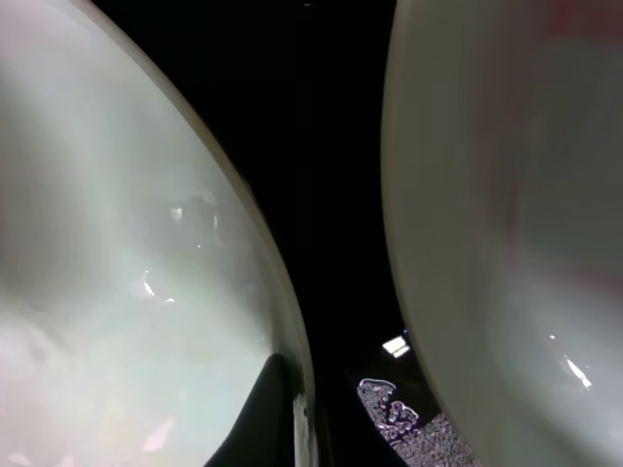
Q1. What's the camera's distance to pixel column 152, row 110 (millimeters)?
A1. 80 millimeters

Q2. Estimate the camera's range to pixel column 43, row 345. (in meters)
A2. 0.106 meters

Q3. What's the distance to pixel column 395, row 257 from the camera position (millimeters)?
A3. 86 millimeters

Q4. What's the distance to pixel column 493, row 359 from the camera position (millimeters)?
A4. 92 millimeters

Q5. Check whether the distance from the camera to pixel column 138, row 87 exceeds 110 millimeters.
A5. no

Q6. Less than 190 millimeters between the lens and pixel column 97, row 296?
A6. yes

